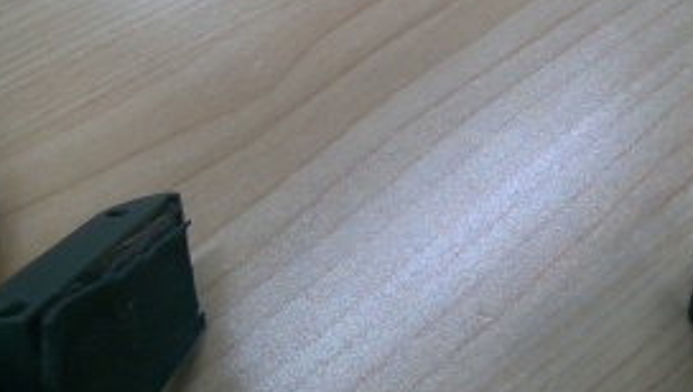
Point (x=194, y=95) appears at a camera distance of 12.4 cm.
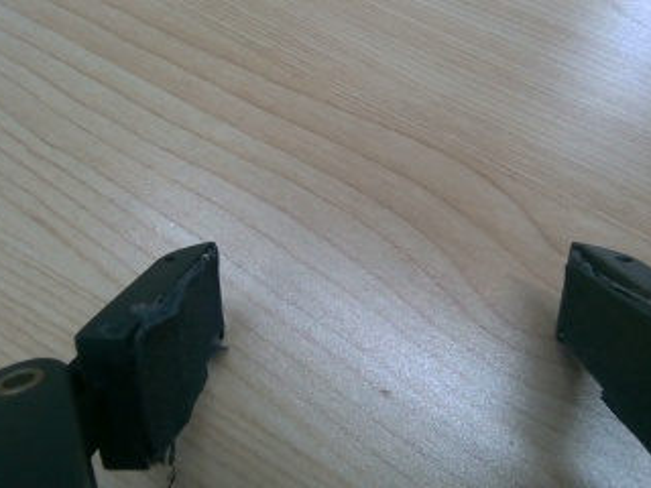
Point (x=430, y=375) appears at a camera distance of 9.9 cm.
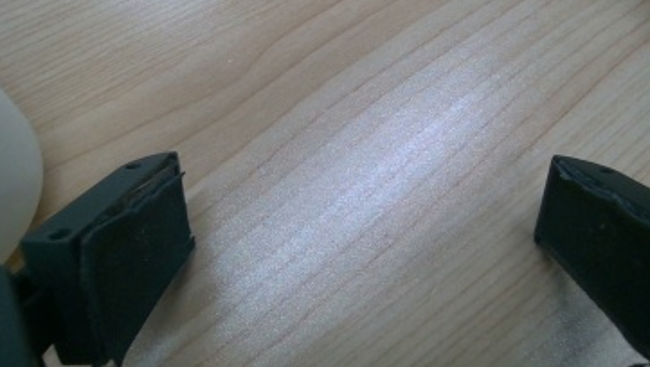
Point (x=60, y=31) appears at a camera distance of 12.8 cm.
